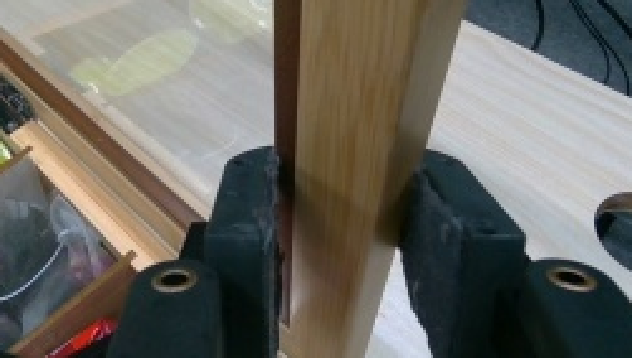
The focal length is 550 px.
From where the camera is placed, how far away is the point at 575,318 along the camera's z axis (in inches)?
2.45

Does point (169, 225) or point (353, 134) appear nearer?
point (353, 134)

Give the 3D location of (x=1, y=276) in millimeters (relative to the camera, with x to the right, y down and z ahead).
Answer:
(-112, 35, 191)

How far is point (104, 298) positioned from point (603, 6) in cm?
152.4

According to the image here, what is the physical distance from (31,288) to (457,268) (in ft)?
0.56

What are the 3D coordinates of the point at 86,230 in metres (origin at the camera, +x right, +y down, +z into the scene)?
(-0.083, 0.019, 0.194)

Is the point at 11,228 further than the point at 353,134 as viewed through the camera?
Yes

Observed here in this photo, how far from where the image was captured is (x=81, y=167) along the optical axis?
0.20m

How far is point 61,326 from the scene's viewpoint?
0.559 ft

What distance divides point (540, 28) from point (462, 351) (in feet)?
4.66

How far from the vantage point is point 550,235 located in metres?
0.27

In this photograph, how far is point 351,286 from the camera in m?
0.10

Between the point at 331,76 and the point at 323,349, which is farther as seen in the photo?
the point at 323,349

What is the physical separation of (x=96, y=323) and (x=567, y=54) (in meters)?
1.34

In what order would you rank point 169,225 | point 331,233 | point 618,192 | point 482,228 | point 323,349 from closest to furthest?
point 482,228 → point 331,233 → point 323,349 → point 169,225 → point 618,192

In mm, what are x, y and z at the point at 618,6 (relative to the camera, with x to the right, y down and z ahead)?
(761, -436, 1389)

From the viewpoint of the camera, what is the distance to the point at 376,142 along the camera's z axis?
79 mm

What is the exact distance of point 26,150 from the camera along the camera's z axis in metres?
0.21

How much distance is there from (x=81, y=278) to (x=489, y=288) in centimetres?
15.4

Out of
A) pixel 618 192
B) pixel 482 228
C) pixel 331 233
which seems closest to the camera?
pixel 482 228

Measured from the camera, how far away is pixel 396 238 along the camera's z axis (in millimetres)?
102

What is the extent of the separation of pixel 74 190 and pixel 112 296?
0.04 metres

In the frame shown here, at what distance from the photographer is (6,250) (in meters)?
0.19
